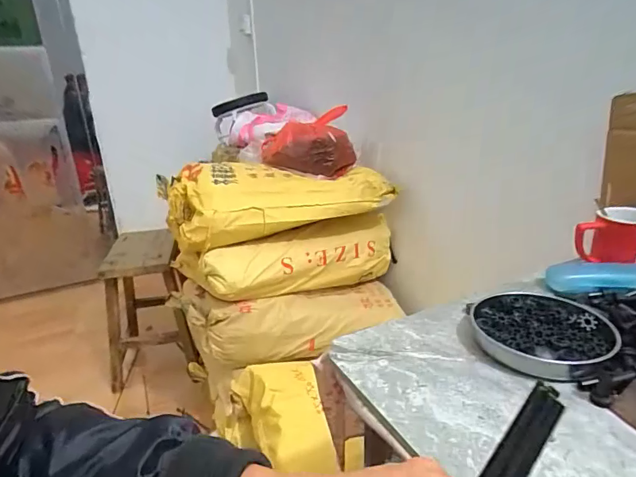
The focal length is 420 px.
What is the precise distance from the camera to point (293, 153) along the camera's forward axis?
50.28 inches

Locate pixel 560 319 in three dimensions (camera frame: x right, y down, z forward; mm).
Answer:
(282, 95, 498)

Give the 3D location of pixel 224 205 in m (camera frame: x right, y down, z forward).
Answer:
(-0.254, -0.089, 1.116)

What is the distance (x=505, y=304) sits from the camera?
52.9cm

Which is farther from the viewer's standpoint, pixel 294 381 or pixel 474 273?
pixel 474 273

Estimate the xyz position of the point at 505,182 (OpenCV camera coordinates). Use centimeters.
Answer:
(53.6, -16.1, 121.8)

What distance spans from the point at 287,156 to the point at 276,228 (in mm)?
270

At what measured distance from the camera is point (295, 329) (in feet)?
3.881

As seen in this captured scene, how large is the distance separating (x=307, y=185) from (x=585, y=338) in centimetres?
84.0

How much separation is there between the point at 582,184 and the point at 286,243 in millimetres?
841

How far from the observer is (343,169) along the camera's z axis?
1265 millimetres

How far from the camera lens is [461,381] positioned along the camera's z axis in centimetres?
42.8

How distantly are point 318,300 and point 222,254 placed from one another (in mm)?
331

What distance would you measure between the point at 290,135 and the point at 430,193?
1.594ft

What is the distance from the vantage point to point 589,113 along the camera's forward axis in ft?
3.168

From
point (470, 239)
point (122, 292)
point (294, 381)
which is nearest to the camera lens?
point (294, 381)

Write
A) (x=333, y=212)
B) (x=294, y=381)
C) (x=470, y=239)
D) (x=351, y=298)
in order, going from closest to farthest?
(x=294, y=381)
(x=333, y=212)
(x=351, y=298)
(x=470, y=239)

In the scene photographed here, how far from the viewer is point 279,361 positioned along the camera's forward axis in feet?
3.862

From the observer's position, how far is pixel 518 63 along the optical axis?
31.59 inches

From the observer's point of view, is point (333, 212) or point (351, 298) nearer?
point (333, 212)

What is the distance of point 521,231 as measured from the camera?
1378 millimetres

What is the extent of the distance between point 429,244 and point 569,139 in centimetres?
58.3

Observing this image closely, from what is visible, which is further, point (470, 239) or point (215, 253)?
point (470, 239)
